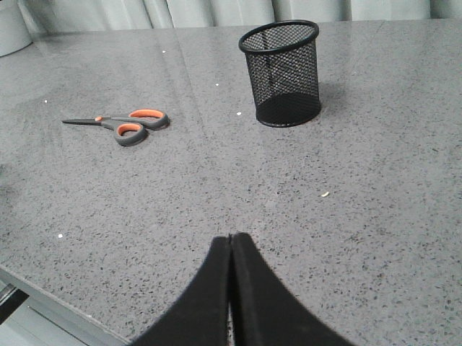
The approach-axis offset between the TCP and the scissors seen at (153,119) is 40.3 centimeters.
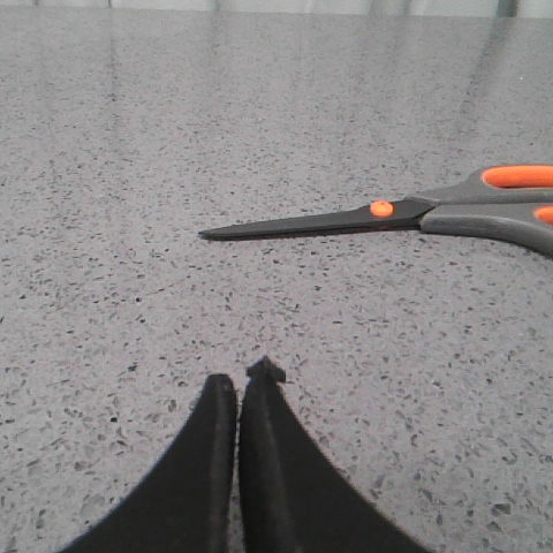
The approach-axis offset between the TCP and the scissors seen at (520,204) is 14.8 centimeters.
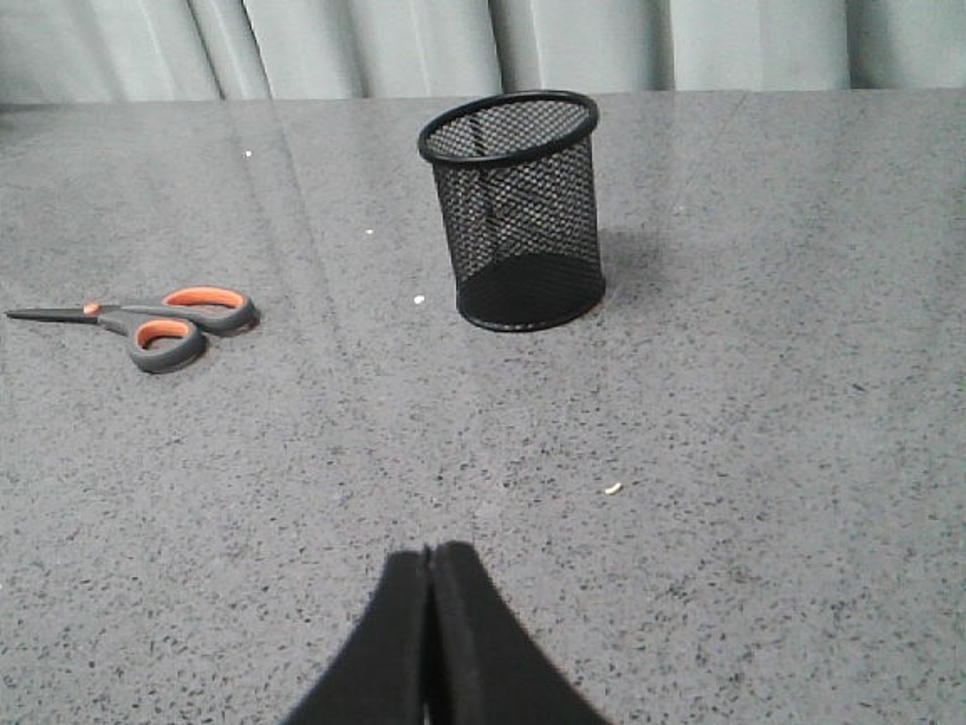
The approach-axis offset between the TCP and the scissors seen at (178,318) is 38.0 centimeters.
